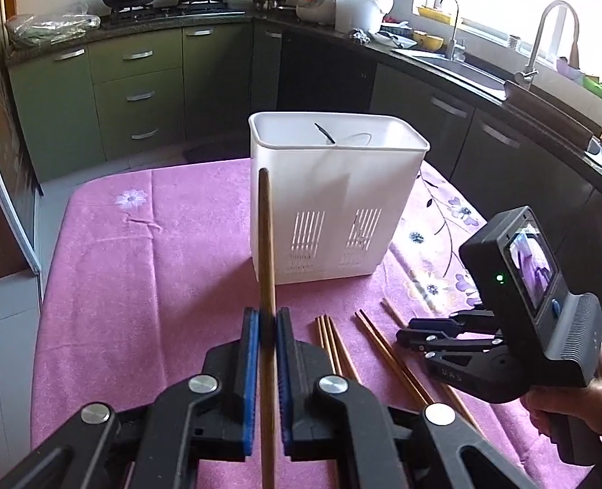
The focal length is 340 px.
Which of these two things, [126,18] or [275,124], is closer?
[275,124]

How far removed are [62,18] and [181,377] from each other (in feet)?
5.72

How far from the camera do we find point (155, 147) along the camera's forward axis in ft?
5.65

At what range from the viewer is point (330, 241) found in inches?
12.34

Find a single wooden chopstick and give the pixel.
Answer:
(267, 260)

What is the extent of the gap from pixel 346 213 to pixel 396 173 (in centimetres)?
5.5

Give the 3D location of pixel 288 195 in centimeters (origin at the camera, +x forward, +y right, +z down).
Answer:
(26.3, -0.9, -3.8)

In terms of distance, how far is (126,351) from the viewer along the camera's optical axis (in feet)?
0.87

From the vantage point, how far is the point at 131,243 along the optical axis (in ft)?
1.17

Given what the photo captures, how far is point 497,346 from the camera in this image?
0.21m

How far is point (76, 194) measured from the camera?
1.344ft

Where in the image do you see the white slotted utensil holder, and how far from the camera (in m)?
(335,204), 0.281 m

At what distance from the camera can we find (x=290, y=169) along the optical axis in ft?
0.81

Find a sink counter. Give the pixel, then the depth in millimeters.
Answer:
(519, 87), 753 millimeters

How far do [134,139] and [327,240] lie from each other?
1685 mm

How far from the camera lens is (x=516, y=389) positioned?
0.554ft

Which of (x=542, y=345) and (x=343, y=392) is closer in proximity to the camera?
(x=343, y=392)

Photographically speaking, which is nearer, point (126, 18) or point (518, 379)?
point (518, 379)

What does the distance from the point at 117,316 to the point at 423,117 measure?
1.03 m

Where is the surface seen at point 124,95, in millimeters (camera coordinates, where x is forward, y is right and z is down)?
(1418, -862, -740)
